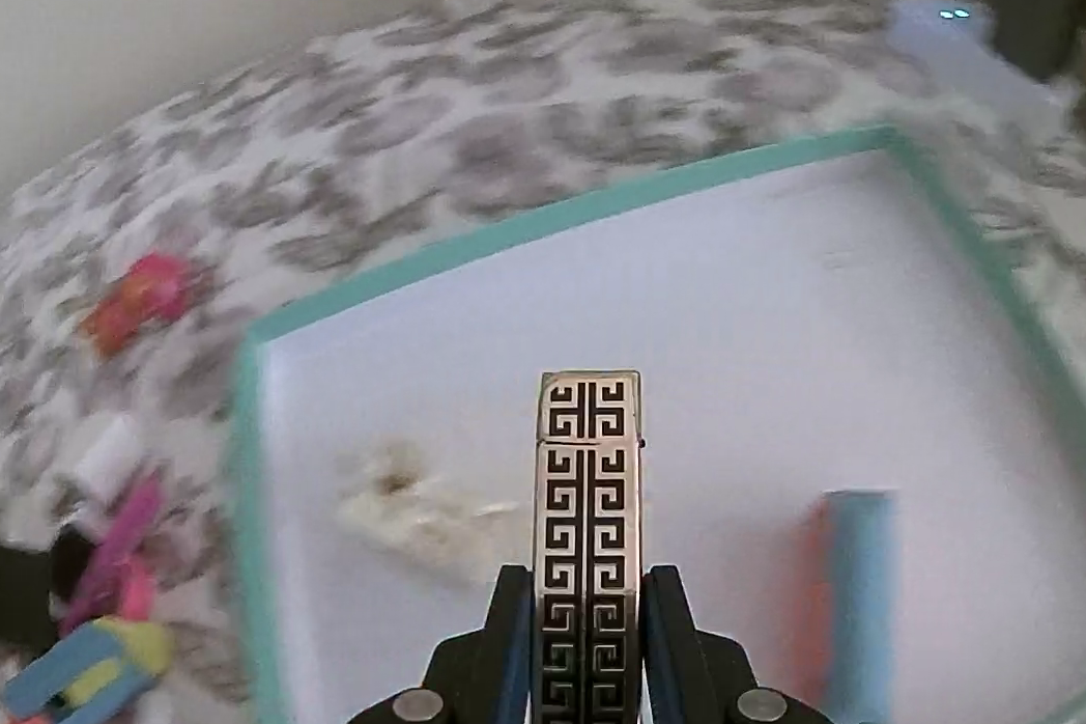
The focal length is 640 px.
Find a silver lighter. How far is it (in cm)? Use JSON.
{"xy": [591, 473], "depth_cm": 12.0}
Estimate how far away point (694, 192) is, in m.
0.244
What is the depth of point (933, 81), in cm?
28.3
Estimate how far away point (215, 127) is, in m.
0.380
